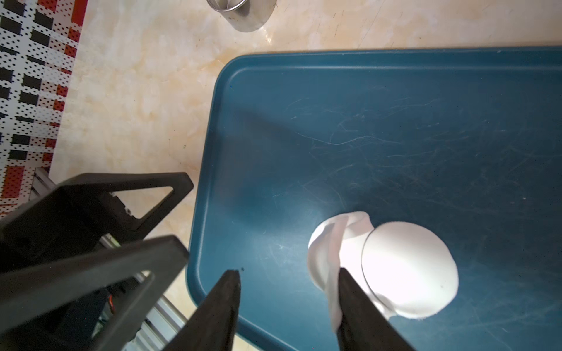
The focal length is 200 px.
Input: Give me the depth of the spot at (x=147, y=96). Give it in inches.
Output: 11.3in
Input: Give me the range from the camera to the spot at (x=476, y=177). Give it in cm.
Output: 14.0cm
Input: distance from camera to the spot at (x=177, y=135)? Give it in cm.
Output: 26.2cm
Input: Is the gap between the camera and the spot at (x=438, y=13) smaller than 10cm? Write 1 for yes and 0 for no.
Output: 0
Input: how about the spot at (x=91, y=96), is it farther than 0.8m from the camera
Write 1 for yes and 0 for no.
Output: 0
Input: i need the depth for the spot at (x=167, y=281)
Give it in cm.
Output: 9.8cm
